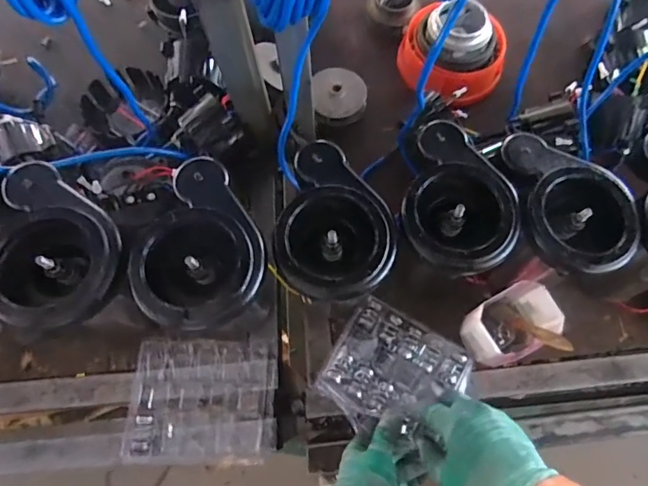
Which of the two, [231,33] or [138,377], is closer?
[231,33]

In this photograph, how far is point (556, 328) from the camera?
472mm

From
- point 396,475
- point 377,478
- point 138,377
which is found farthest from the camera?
point 138,377

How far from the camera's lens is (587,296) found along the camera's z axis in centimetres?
58.7

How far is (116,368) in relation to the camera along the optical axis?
0.574 meters

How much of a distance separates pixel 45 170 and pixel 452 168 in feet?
1.343

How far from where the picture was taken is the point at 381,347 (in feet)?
1.780

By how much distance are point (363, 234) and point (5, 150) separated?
1.610 feet

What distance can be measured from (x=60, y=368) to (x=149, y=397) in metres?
0.122

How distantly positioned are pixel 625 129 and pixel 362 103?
1.212ft

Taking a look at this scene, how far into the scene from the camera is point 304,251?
1.550 feet

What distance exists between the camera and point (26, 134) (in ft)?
1.987

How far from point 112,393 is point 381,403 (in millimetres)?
325

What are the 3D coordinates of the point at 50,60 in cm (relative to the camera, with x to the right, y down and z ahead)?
(-41.7, -28.0, 72.1)

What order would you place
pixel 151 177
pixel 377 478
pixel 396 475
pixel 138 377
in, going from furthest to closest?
pixel 151 177, pixel 138 377, pixel 396 475, pixel 377 478

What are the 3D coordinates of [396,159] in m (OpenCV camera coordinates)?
(0.108, -0.123, 0.652)

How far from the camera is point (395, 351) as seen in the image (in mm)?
542

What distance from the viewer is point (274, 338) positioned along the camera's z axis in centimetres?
57.2

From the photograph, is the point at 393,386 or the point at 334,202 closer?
the point at 334,202

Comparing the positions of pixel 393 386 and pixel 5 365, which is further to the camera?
pixel 5 365

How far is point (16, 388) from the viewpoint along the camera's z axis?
0.577m

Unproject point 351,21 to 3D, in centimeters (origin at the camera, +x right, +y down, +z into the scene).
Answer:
(5.0, -39.3, 79.0)

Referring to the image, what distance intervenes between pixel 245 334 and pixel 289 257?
7.37 inches
